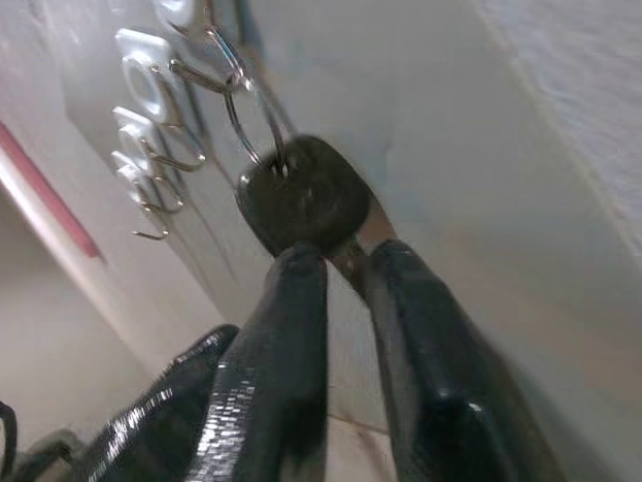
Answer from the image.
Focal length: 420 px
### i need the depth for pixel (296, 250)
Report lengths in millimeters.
Estimated at 96 mm.

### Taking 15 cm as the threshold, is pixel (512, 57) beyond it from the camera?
No

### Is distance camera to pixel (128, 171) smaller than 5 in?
No

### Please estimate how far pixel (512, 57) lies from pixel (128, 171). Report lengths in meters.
Around 0.242 m, point to point.

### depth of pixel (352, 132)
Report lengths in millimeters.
Close to 101 mm.

